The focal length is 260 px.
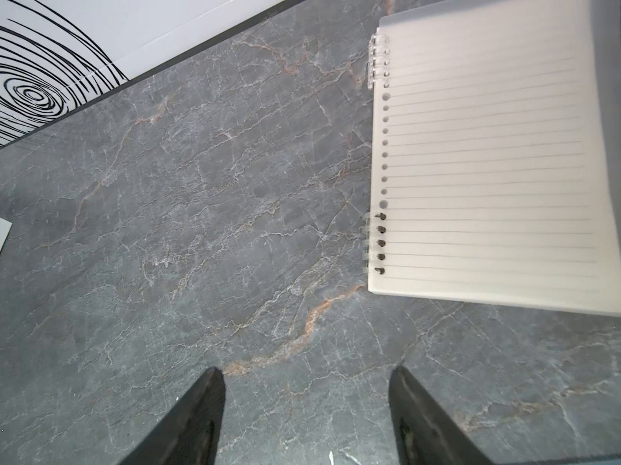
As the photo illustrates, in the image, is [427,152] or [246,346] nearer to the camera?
[427,152]

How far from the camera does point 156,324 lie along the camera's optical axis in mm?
254

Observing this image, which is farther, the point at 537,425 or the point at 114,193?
the point at 114,193

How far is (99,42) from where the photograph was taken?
32.1 cm

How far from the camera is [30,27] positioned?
0.297 meters

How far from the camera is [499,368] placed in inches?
6.58

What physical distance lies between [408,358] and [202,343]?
17.5 cm

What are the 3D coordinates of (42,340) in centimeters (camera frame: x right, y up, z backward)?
(-31.8, -12.0, -30.3)

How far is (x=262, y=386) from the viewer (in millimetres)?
212

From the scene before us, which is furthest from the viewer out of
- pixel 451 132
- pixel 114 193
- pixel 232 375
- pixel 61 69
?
pixel 61 69

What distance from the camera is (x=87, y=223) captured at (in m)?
0.312

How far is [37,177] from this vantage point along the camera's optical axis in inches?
14.32

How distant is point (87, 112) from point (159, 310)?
0.292 metres

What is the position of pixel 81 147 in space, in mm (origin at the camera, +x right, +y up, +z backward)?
(-307, 106, -343)

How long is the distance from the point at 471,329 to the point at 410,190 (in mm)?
98

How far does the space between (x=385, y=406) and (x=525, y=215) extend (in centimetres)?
15.2

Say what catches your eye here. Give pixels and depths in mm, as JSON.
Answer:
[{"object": "frosted-cover notebook", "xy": [498, 161], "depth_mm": 183}]

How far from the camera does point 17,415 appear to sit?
294mm
